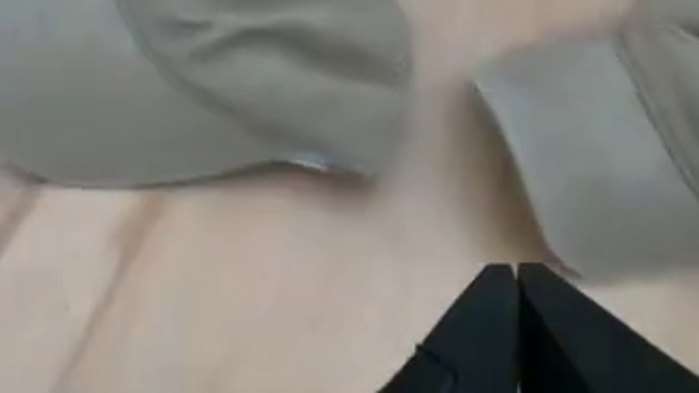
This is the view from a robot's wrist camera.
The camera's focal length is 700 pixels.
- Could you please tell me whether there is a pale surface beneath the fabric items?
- Yes, there is.
- What's the 3D distance the tan hats at (695, 150) to the surface at (144, 227)? (in cm) Answer in JSON.
- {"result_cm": 24.2}
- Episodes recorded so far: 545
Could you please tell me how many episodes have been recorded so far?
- 545 episodes
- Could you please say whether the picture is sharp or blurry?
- It's rather blurry.
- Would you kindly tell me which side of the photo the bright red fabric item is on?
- None is red; the fabric items are greyish-green.
